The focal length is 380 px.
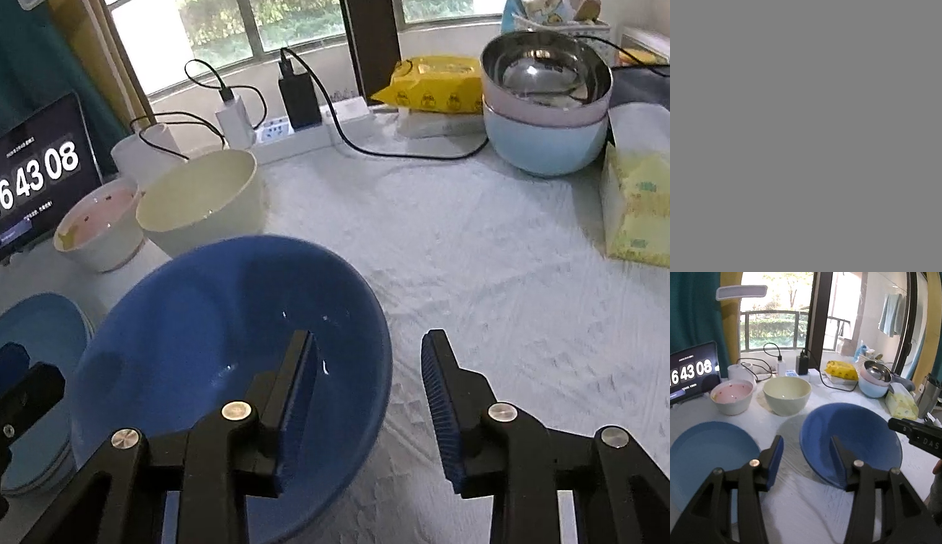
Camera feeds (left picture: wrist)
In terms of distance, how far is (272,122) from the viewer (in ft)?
1.508

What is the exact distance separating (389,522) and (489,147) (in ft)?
1.130

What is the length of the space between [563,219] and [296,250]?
213 mm

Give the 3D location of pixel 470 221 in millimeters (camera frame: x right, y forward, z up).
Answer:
(108, 289, 39)

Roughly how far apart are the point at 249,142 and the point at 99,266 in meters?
0.221

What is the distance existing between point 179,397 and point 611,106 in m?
0.422

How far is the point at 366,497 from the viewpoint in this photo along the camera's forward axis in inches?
6.84

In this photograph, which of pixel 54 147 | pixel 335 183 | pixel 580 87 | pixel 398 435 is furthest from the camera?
pixel 54 147

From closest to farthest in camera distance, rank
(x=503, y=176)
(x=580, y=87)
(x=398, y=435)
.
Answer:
(x=398, y=435) → (x=580, y=87) → (x=503, y=176)

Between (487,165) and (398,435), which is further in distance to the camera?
(487,165)

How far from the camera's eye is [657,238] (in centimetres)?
19.3

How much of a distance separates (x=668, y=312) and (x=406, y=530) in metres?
0.212

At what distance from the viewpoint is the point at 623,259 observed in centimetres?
21.7

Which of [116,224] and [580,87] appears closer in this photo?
[580,87]

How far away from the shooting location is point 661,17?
3.986ft

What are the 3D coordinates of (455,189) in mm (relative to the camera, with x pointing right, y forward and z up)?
(107, 321, 73)

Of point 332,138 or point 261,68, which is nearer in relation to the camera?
point 332,138

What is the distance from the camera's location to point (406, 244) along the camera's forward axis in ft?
0.954

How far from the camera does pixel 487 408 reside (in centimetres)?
7.9

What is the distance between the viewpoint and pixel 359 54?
496 millimetres

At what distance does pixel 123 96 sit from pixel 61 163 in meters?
0.143

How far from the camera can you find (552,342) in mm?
201

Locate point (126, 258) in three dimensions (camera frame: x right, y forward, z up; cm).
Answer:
(-22.1, 36.1, 1.0)
